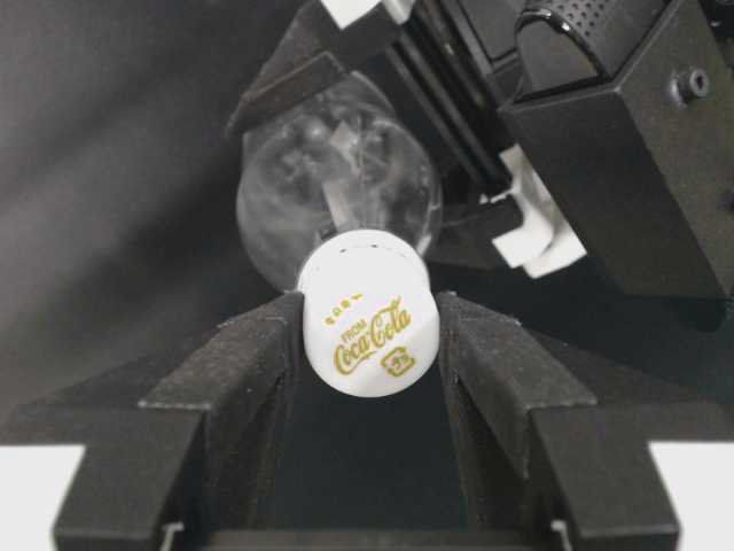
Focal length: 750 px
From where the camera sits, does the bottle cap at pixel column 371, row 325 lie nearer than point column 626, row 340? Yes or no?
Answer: yes
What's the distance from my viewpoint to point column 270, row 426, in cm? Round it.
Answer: Somewhere near 14 cm.
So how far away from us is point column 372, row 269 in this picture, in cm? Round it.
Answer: Roughly 15 cm.
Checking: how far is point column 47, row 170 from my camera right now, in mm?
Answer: Somewhere near 334 mm.
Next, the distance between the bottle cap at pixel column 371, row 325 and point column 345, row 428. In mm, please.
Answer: I get 271 mm.
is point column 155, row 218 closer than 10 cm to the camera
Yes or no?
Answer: no
